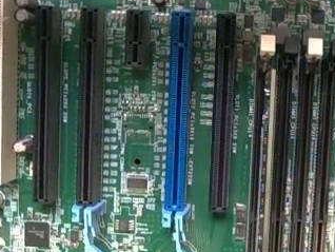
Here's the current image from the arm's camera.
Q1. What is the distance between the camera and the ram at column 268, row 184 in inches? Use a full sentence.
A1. The ram at column 268, row 184 appears at a camera distance of 7.6 inches.

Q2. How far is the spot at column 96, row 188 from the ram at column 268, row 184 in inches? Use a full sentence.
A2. The distance separating the spot at column 96, row 188 and the ram at column 268, row 184 is roughly 3.2 inches.

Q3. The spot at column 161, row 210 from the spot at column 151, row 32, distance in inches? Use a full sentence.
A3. The straight-line distance between the spot at column 161, row 210 and the spot at column 151, row 32 is 3.4 inches.

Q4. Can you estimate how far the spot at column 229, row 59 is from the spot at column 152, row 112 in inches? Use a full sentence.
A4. The Euclidean distance from the spot at column 152, row 112 to the spot at column 229, row 59 measures 1.7 inches.

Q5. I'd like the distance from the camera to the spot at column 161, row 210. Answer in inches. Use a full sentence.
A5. The distance between the camera and the spot at column 161, row 210 comes out to 8.0 inches.

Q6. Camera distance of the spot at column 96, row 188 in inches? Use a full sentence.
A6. The z-distance from the camera to the spot at column 96, row 188 is 8.0 inches.

